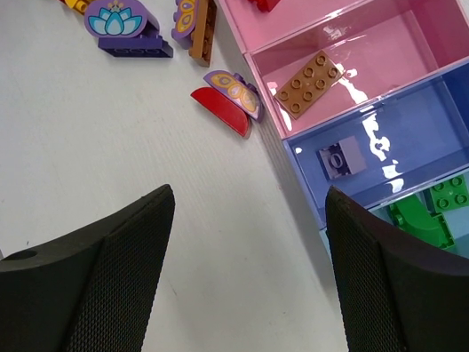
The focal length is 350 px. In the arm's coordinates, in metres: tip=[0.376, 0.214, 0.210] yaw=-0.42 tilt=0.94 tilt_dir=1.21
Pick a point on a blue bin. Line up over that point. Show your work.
Blue bin: pixel (447, 123)
Where the gripper would land: (272, 183)
Error right in the picture ≈ 0.165 m
Error up in the picture ≈ 0.059 m
Picture right, in the arm's axes = (cos(yaw), sin(yaw)) = (cos(-0.42), sin(-0.42)) = (0.913, -0.408)
Picture up, in the arm's axes = (-sin(yaw), cos(yaw)) = (0.408, 0.913)
Move = error right × picture right + error up × picture up = 0.165 × (0.913, -0.408) + 0.059 × (0.408, 0.913) = (0.175, -0.013) m
Target = tip + move = (0.376, 0.214) + (0.175, -0.013) = (0.551, 0.201) m
Distance to move = √(0.175² + (-0.013)²) = 0.175 m
Lined up before the move (within 0.02 m)? 0.175 ≥ 0.02, so no
